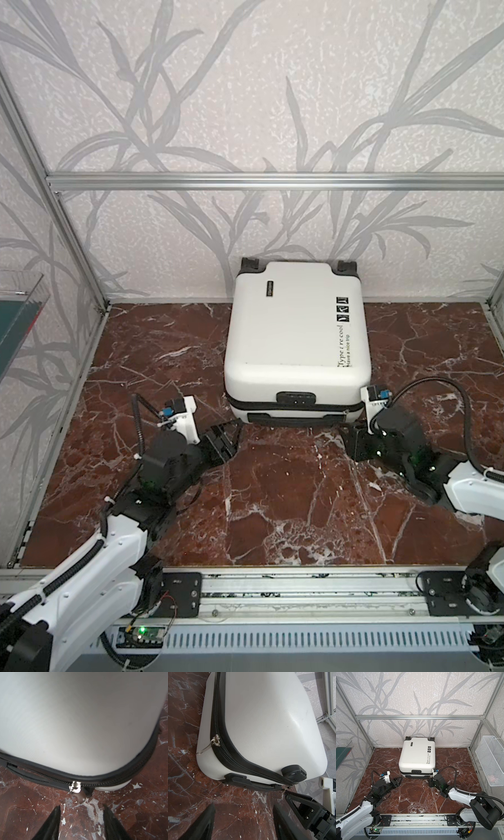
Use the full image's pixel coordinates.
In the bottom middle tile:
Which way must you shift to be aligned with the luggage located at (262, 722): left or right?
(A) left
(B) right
(B)
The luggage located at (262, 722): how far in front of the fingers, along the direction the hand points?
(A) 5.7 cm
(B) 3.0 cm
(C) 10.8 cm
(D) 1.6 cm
(A)
